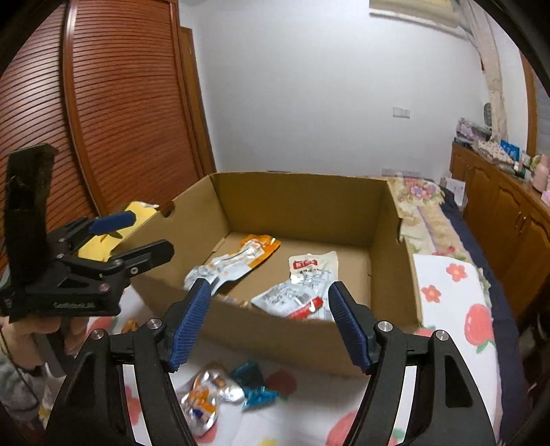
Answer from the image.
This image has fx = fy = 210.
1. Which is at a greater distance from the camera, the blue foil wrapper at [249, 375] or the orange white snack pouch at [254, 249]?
the orange white snack pouch
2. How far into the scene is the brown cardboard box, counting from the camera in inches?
12.3in
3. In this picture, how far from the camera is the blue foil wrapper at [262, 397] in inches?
5.9in
